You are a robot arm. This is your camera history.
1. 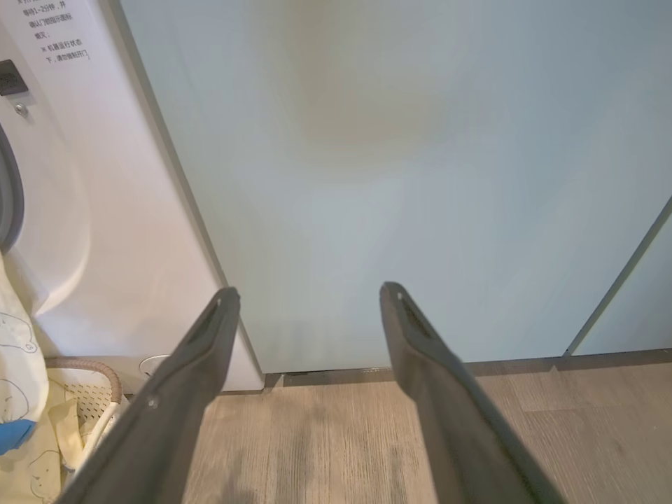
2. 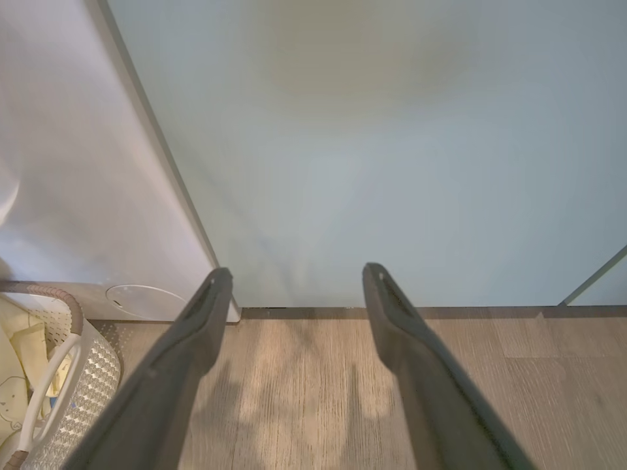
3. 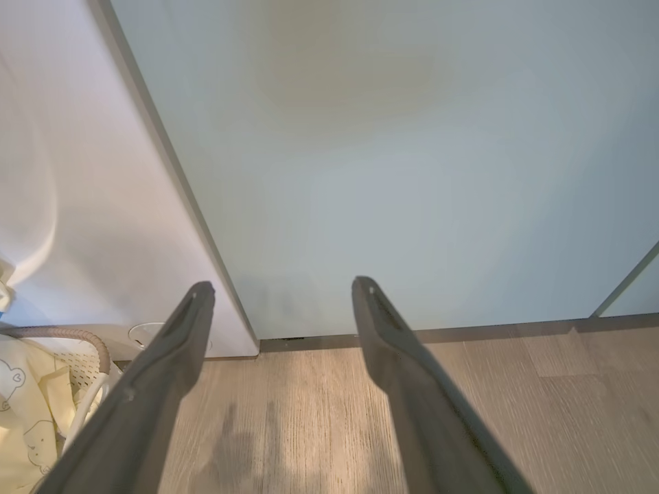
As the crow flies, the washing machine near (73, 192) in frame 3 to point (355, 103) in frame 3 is 22.4 cm.
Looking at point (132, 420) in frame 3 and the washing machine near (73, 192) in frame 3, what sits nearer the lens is point (132, 420) in frame 3.
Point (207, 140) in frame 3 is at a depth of 22.0 cm.
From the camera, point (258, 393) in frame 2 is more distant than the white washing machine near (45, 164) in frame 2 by 20.2 cm.
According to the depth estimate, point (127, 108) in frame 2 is 19.7 cm from the camera.
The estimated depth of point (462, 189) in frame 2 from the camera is 25.7 cm.
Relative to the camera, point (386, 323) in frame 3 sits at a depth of 8.6 cm.
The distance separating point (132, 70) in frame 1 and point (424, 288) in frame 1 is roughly 32.0 cm.
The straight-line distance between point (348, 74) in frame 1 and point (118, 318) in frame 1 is 36.1 cm.
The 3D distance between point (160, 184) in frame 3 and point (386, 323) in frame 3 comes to 22.3 cm.
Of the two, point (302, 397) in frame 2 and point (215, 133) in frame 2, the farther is point (302, 397) in frame 2.
